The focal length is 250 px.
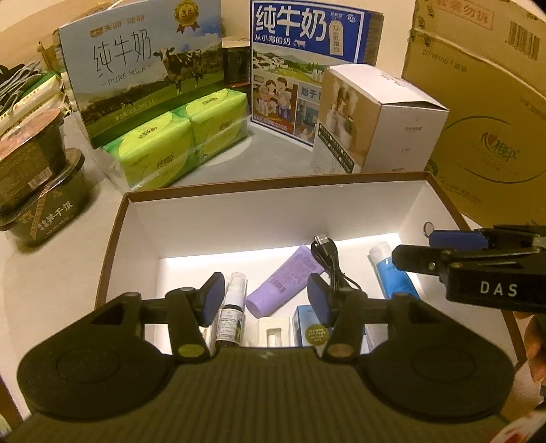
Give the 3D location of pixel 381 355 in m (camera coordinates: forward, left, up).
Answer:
(0.054, -0.030, -0.037)

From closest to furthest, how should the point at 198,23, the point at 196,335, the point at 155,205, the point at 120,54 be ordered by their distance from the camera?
the point at 196,335 → the point at 155,205 → the point at 120,54 → the point at 198,23

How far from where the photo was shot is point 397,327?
6.6cm

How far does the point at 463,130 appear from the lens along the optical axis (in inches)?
11.73

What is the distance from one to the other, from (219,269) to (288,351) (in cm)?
25.1

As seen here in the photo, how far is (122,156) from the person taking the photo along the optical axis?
0.305 meters

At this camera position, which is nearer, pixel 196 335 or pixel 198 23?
pixel 196 335

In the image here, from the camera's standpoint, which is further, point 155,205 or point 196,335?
point 155,205

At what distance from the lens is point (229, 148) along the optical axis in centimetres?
47.3

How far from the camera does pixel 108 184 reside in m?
0.406

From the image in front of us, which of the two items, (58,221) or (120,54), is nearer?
(120,54)

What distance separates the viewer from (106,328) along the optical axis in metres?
0.061

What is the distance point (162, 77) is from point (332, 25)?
0.919ft

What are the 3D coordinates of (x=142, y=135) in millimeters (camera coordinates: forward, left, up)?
(338, 186, 121)

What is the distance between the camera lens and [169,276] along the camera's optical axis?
292 millimetres

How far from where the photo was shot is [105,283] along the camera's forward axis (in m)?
0.166

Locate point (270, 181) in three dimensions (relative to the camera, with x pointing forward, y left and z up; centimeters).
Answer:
(24.0, -0.4, 3.3)

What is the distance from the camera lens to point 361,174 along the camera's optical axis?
0.815ft

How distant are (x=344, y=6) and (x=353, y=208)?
0.303 m

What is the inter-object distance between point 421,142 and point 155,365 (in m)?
0.361

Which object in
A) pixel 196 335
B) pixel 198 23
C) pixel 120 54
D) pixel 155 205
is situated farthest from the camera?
pixel 198 23

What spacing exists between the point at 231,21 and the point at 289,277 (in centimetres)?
135.4

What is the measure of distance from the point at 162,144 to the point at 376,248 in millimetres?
330
